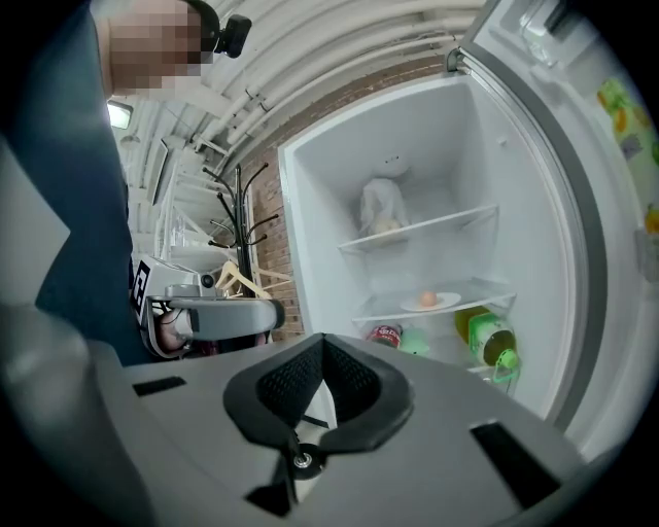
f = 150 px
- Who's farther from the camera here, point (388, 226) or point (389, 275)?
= point (389, 275)
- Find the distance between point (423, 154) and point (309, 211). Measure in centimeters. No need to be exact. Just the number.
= 36
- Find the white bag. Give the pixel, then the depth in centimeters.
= (379, 211), 46 cm
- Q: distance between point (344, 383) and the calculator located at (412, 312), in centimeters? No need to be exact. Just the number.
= no calculator in view
